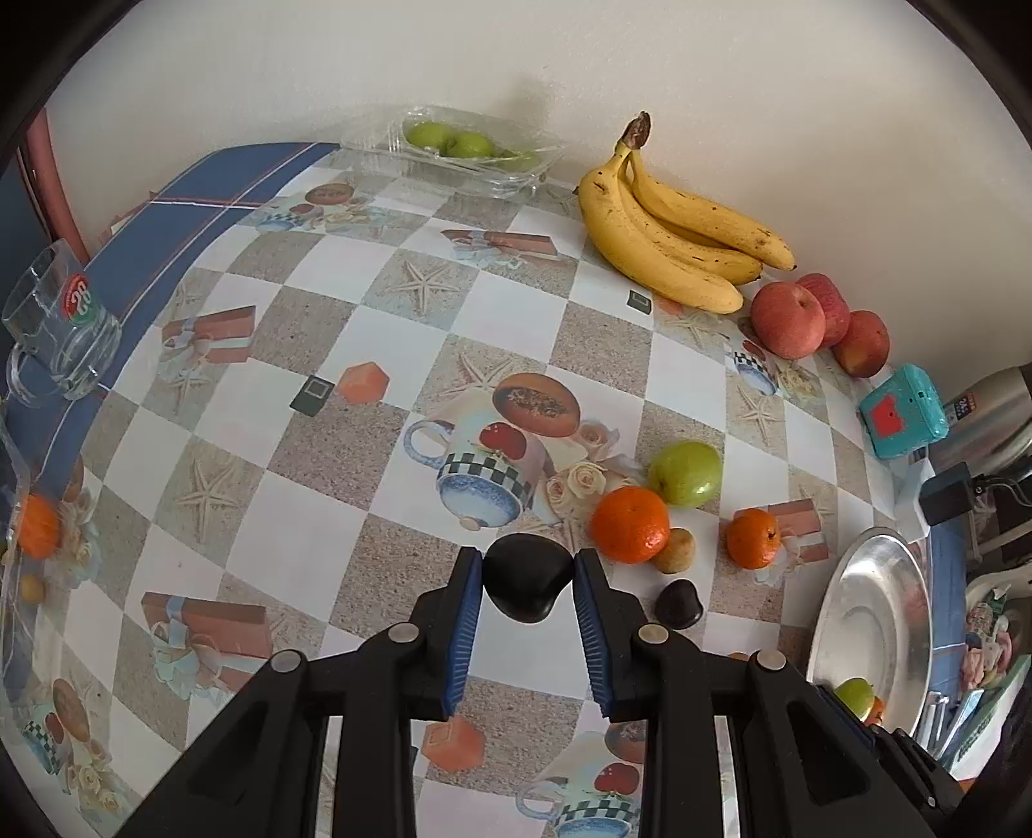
Is the dark plum at <527, 581> more than 0.01 m in width? Return a boolean.
True

